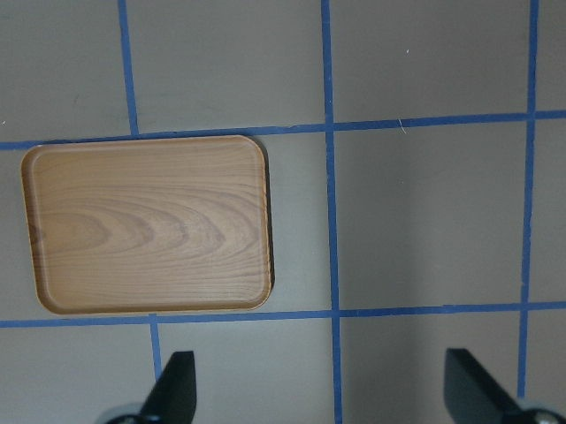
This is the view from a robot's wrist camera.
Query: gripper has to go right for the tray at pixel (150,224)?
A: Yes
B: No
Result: B: No
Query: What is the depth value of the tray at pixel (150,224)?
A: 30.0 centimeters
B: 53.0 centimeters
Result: B: 53.0 centimeters
